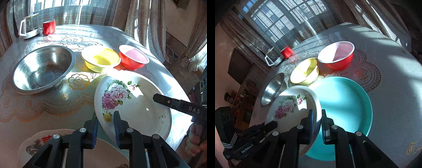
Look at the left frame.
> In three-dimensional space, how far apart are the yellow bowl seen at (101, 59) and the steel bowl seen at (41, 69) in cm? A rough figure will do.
~20 cm
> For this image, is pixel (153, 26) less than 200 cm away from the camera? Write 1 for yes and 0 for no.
1
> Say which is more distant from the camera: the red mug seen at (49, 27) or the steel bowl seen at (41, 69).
the red mug
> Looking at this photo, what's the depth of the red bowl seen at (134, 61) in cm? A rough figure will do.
~25 cm
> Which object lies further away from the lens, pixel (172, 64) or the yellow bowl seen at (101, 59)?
pixel (172, 64)
